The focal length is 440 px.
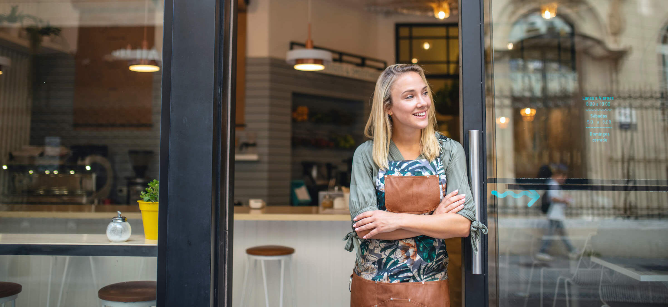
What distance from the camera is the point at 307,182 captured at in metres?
7.00

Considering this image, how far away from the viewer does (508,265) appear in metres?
1.96

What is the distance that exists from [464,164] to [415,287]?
0.50 meters

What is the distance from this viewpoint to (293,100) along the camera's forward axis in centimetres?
693

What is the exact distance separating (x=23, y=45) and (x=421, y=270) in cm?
306

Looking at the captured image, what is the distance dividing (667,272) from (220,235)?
6.47 ft

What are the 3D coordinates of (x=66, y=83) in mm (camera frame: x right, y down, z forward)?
(-2283, -595, 3760)

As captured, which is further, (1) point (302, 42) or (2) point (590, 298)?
(1) point (302, 42)

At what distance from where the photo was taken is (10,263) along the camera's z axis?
2066 mm

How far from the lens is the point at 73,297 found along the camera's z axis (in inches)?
81.6

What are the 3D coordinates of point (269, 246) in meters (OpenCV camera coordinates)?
(-0.51, 0.73, 3.46)

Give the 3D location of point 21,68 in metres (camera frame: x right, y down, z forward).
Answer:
(-2.11, -0.58, 2.98)

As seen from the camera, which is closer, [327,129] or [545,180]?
[545,180]

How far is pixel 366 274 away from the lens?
5.48 ft

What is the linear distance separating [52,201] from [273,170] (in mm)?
3984

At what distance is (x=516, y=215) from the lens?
1959mm

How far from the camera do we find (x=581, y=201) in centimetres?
195

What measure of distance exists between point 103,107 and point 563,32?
13.5ft

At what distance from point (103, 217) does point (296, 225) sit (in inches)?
64.9

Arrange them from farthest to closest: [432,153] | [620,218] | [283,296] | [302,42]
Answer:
[302,42], [283,296], [620,218], [432,153]

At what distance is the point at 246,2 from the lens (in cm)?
661

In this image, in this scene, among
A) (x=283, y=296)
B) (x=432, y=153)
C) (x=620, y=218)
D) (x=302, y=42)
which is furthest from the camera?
(x=302, y=42)

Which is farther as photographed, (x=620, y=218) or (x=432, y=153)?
(x=620, y=218)
